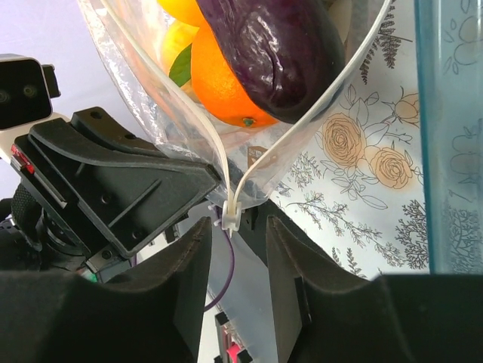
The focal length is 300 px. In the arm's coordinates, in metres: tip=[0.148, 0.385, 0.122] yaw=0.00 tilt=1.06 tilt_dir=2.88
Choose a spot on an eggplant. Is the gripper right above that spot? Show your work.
Eggplant: pixel (282, 47)
Where the gripper would land: (381, 165)
Offset right in the image ≈ 0.002 m
Offset up in the image ≈ 0.081 m
Image right, in the arm's axes = (cos(yaw), sin(yaw)) = (cos(0.00), sin(0.00)) = (1.000, 0.000)
Image up, in the arm's axes = (-sin(yaw), cos(yaw)) = (0.000, 1.000)
Move = offset right × image right + offset up × image up = 0.002 × (1.000, 0.000) + 0.081 × (0.000, 1.000) = (0.002, 0.081) m
New position = tip + move = (0.148, 0.385) + (0.002, 0.081) = (0.150, 0.466) m
Length of the move = √(0.002² + 0.081²) = 0.081 m
Lined up (within 0.02 m)? 0.081 ≥ 0.02, so no
